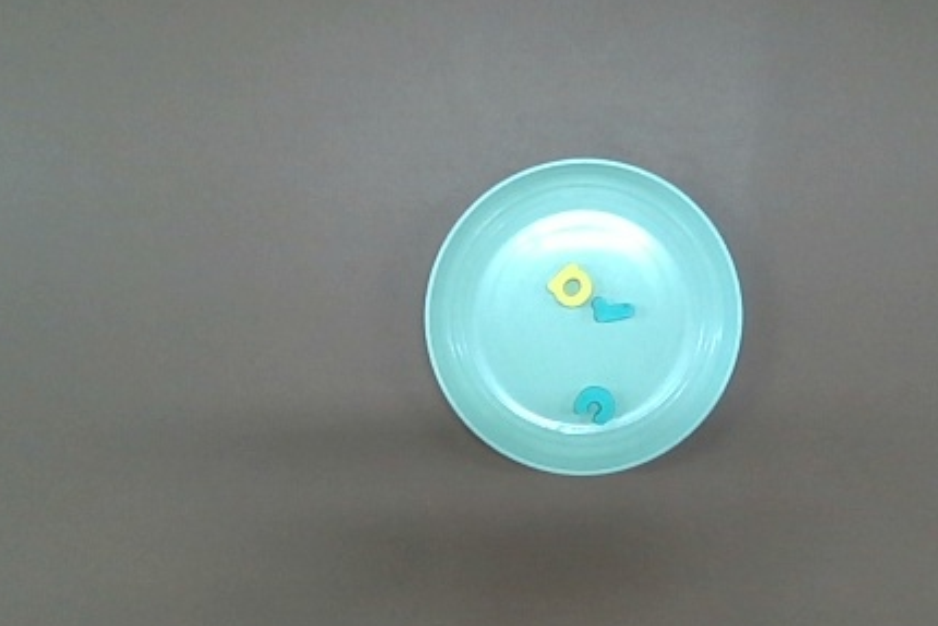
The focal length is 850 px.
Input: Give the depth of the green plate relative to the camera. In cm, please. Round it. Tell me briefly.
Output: 54cm or so.
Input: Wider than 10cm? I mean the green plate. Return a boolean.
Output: true
